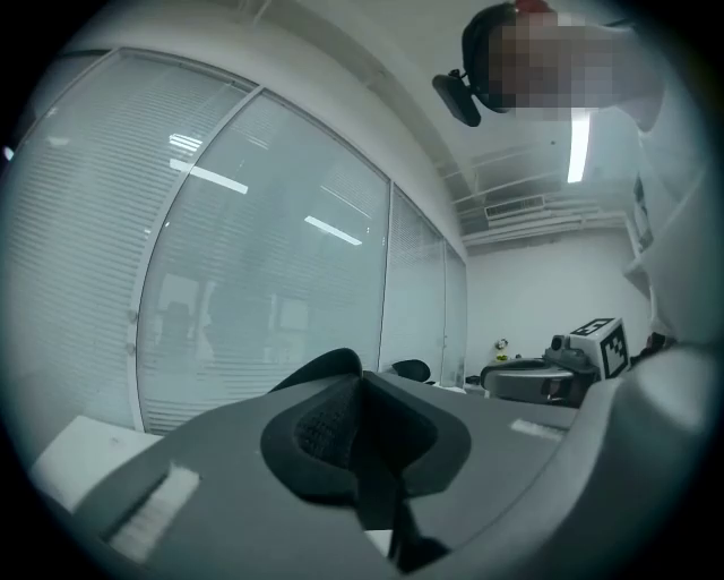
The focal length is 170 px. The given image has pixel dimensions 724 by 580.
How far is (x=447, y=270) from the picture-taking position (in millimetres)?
1862

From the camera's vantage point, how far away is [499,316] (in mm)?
2214

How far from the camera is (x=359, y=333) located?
0.86 metres

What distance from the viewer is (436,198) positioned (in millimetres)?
1839

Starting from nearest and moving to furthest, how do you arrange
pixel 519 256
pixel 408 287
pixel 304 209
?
pixel 304 209 → pixel 408 287 → pixel 519 256

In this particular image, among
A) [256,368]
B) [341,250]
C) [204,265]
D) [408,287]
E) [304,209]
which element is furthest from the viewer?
[408,287]

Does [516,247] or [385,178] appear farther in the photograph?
[516,247]

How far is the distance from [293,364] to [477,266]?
3047 mm

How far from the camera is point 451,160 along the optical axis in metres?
1.81

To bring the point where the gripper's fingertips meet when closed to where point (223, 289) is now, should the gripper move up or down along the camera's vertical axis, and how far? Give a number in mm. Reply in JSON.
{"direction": "up", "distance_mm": 52}

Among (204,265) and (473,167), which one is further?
(473,167)

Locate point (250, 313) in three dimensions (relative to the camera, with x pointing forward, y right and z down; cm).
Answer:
(52.1, -38.3, 8.3)

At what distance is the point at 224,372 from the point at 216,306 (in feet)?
0.71

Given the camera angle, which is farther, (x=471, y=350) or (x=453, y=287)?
(x=471, y=350)

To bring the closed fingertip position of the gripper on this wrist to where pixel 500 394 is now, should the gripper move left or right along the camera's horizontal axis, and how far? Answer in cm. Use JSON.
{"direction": "right", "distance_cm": 13.5}

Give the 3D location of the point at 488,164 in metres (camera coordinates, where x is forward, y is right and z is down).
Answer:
(1.695, 1.700, -1.683)

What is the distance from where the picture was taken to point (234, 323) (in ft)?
1.58

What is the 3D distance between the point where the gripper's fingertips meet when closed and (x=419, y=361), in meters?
1.14

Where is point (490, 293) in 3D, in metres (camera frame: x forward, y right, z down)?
(2.365, 2.048, 0.079)

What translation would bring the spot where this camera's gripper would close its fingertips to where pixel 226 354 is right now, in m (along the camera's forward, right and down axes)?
(0.341, -0.449, 0.158)

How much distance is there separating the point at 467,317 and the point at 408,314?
188.2 cm

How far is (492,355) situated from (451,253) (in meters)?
1.68

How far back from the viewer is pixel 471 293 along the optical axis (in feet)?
8.30

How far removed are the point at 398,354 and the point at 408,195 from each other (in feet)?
4.19

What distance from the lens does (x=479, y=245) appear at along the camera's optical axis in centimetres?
264.7

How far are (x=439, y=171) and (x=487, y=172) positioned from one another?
2.275ft

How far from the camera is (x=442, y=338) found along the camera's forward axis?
5.400 feet
